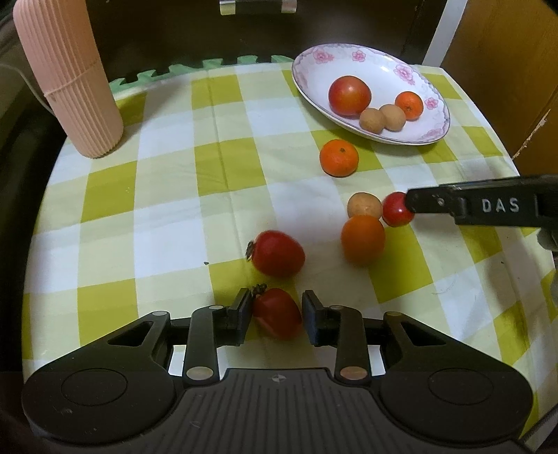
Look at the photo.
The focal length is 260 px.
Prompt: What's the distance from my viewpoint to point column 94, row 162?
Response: 20.9 cm

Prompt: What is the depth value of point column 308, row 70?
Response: 25.6 cm

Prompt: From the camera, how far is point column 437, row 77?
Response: 30.8 cm

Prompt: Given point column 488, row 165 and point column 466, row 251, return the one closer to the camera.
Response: point column 466, row 251

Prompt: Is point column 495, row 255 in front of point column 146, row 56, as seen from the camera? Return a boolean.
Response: true

